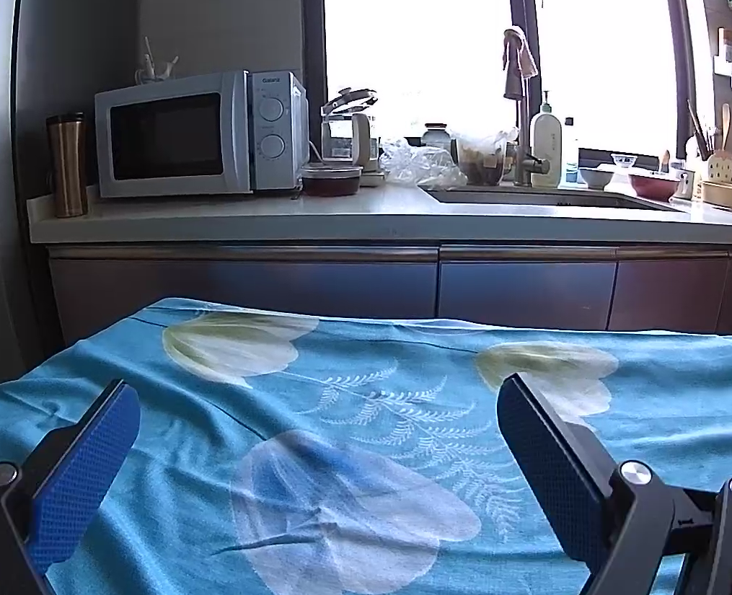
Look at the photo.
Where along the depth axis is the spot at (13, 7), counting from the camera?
~45.7 centimeters
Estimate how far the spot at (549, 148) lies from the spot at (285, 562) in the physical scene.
~112.4 centimeters
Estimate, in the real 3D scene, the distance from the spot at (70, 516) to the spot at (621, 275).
~78.5 centimeters
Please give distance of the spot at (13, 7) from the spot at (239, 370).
~75.5 centimeters
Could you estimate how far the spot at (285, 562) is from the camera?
~18.4 centimeters
